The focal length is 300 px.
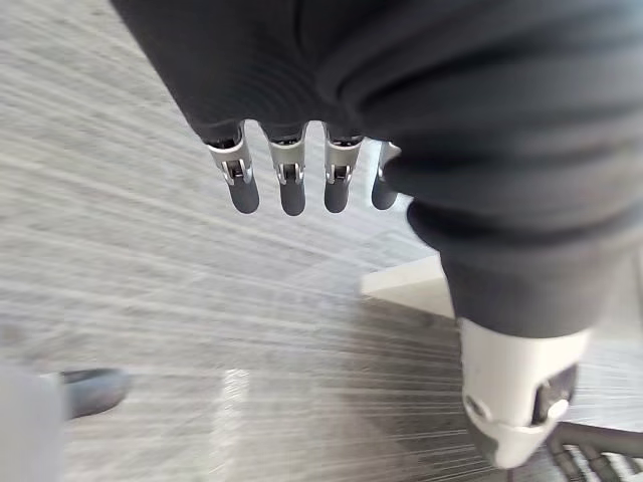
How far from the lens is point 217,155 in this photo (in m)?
0.135

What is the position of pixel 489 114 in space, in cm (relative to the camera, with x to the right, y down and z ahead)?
(2.5, -2.1, 4.8)

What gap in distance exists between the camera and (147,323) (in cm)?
51.1

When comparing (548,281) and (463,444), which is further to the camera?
(463,444)

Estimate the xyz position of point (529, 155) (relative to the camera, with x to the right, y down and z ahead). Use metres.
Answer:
(0.033, -0.015, 0.050)

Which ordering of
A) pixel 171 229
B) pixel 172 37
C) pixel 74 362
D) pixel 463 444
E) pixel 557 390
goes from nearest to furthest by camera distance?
pixel 172 37, pixel 557 390, pixel 74 362, pixel 171 229, pixel 463 444

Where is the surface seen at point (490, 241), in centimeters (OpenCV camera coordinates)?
(3.4, -0.1, 6.5)

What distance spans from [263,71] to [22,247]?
1.908 ft

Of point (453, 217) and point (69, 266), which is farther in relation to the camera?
point (69, 266)

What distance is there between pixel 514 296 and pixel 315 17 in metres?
0.079

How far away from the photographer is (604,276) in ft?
0.214

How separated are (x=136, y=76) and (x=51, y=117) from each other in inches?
6.66

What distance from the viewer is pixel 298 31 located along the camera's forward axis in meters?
0.053

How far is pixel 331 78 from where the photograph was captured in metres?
0.059

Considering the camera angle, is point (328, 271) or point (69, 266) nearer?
point (69, 266)

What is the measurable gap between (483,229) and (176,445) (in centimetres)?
61.6

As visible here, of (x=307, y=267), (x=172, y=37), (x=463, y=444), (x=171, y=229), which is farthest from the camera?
(x=463, y=444)

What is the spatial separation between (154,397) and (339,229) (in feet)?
1.709

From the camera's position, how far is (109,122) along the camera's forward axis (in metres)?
0.544

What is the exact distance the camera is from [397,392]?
0.791 metres

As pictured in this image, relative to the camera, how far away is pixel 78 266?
0.476m

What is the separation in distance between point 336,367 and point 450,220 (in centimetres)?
69.4

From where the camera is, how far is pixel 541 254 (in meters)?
0.062
